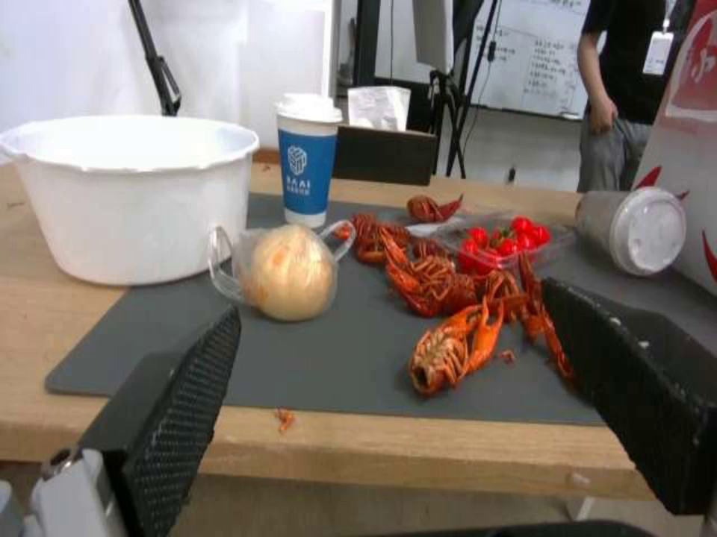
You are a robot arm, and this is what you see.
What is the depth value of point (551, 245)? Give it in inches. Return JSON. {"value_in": 17}
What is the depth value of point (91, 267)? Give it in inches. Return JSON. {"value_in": 13}
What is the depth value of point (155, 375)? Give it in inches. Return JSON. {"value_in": 3}
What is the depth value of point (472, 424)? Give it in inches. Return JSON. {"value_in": 10}
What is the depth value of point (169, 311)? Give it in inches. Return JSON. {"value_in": 12}
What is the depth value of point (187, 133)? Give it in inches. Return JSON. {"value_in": 19}
